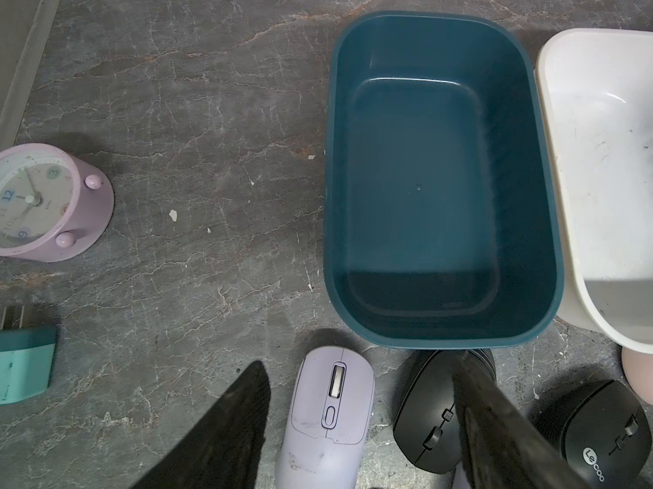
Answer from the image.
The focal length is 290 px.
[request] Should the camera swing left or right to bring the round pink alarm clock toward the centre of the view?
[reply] Left.
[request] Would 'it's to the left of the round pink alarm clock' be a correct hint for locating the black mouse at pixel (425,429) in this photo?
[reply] No.
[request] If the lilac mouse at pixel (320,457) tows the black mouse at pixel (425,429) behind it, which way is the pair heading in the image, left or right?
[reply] Left.
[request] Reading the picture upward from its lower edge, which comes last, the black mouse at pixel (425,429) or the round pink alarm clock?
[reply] The round pink alarm clock.
